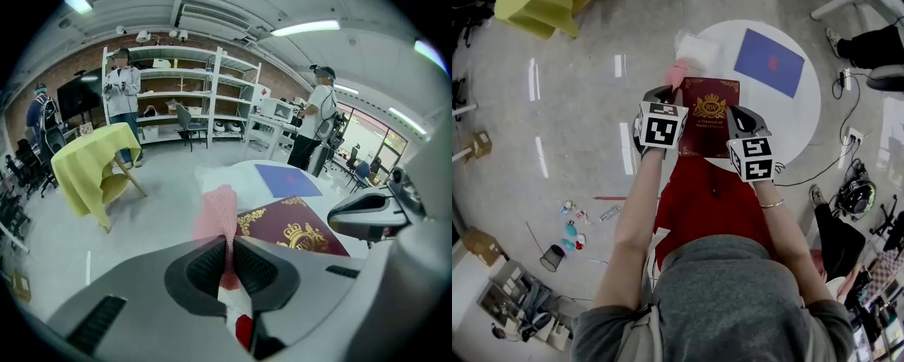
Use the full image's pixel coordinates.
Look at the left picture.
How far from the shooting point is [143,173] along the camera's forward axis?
46.95 inches

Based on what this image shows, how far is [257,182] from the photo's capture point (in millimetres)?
281

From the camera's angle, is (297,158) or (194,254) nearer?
(194,254)

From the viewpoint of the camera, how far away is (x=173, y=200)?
97.8 cm

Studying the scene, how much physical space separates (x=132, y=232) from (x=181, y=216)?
0.441m

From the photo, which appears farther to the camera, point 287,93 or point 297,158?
point 287,93

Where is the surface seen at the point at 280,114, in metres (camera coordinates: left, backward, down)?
(-0.730, -1.250, -0.943)

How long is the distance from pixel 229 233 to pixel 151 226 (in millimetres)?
948

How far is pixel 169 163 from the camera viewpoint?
1.463m

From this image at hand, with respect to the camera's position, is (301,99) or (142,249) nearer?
(142,249)

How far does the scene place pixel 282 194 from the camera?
0.840 ft

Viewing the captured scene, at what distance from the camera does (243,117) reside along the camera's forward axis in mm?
2489

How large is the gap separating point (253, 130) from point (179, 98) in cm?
183.4

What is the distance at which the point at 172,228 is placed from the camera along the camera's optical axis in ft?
2.548

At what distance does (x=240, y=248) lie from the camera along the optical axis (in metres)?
0.086

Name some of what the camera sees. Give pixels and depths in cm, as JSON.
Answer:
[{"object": "cloth", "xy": [217, 212], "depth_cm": 10.8}]

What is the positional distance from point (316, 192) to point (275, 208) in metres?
0.253

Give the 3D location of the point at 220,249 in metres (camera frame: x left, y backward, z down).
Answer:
(0.006, -0.088, 0.061)
